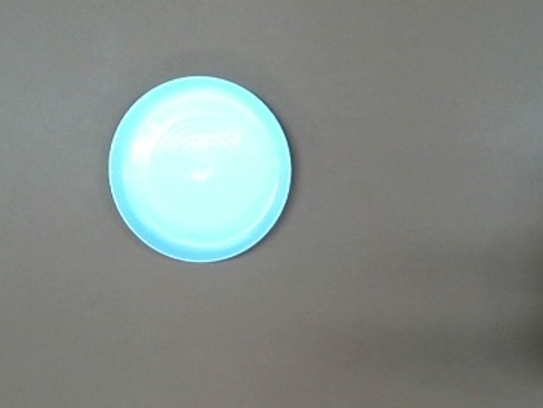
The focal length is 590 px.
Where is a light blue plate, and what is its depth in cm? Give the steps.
Position in the image: (200, 168)
Opposite edges: (200, 76), (200, 261)
Size in pixels = 261 - 76 = 185 px
Actual size ~ 18.4 cm
Depth = focal length * actual size / size in pixels = 590 * 18.4 / 185 = 58.7 cm
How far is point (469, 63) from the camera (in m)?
0.583
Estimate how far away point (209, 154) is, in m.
0.597
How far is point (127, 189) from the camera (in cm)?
60.3
